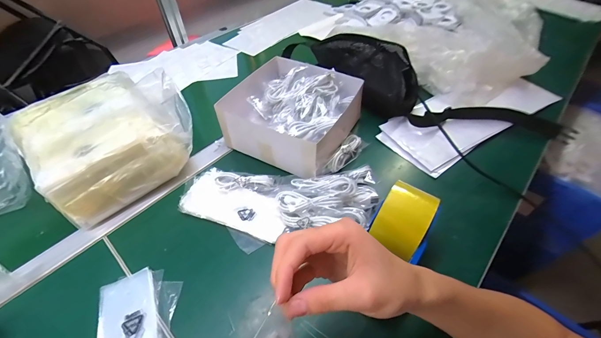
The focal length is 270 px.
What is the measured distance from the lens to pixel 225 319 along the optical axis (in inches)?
13.32

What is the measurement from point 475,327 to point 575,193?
80.8 cm

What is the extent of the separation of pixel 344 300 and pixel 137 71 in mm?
807

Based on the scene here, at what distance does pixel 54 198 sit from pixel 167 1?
63.0 cm

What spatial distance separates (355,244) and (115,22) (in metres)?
1.317

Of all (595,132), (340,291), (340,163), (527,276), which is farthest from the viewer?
(527,276)

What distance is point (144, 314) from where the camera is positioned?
344mm

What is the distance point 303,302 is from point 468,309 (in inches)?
6.78

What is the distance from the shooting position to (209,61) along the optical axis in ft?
2.435

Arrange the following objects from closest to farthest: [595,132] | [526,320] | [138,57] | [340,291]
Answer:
[340,291] → [526,320] → [595,132] → [138,57]

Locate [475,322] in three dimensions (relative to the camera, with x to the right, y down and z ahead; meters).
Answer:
(0.175, 0.153, 0.272)

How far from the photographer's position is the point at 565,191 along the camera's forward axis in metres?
0.796

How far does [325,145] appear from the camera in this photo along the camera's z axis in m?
0.470

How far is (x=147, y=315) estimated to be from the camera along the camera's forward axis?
0.343 metres

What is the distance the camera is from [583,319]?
95.9 centimetres

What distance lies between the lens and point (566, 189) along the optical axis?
2.602 feet

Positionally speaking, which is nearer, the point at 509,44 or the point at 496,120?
the point at 496,120

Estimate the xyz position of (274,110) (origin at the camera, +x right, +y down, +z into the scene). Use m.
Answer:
(-0.051, -0.115, 0.538)

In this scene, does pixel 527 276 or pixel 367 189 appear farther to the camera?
pixel 527 276

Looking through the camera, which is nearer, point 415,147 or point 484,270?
point 484,270

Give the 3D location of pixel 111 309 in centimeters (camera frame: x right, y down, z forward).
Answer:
(-24.1, 17.9, 34.7)

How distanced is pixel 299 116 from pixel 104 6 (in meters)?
1.049

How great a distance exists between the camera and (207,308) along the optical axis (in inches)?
13.72
